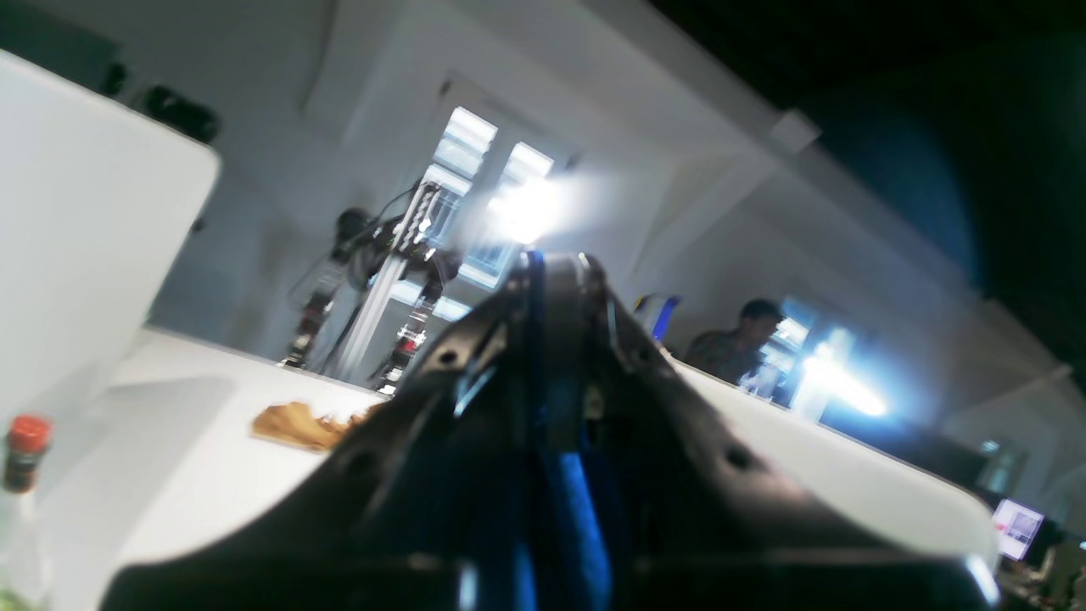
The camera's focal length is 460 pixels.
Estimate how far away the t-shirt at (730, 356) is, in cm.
234.7
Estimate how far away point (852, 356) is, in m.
3.397
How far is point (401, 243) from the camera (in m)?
1.611
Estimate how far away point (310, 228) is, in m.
2.540
